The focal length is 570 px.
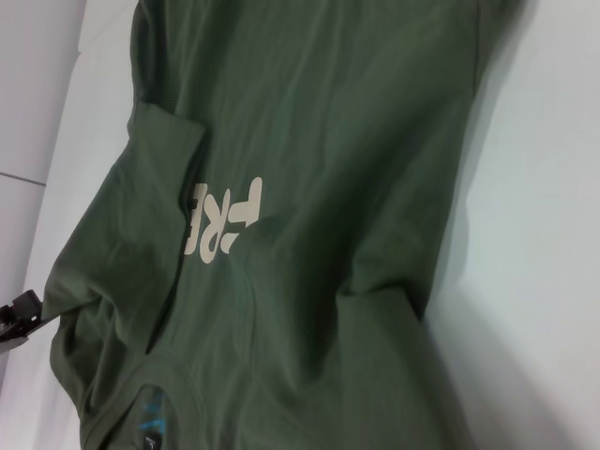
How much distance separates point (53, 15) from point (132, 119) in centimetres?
52.8

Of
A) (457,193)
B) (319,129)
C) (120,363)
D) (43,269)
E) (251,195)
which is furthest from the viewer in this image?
(43,269)

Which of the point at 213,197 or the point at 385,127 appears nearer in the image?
the point at 385,127

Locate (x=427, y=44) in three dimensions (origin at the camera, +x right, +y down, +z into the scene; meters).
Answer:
(0.054, -0.081, 0.252)

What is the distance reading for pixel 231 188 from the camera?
383 mm

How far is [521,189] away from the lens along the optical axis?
0.219 m

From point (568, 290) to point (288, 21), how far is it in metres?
0.249

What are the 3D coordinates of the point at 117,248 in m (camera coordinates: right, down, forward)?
(-0.148, 0.016, 0.449)

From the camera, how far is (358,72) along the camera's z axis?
11.66 inches

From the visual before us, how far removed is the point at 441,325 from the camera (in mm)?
239

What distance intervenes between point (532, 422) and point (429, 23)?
0.170m

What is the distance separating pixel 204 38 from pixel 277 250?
23.0 centimetres

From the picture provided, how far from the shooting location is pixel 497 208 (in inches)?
8.88

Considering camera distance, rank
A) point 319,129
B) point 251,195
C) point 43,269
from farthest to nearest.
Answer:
point 43,269 > point 251,195 > point 319,129

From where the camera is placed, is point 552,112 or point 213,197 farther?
point 213,197

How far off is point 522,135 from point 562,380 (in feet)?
0.302

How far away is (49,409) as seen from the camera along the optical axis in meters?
0.599

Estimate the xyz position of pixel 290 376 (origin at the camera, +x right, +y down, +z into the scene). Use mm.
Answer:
(-7, 72, 276)

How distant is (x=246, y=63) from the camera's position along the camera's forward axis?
0.402 m

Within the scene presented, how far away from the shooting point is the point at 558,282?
206mm

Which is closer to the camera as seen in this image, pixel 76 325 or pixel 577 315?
pixel 577 315

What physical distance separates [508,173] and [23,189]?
81.1cm

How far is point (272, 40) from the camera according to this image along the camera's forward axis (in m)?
0.380
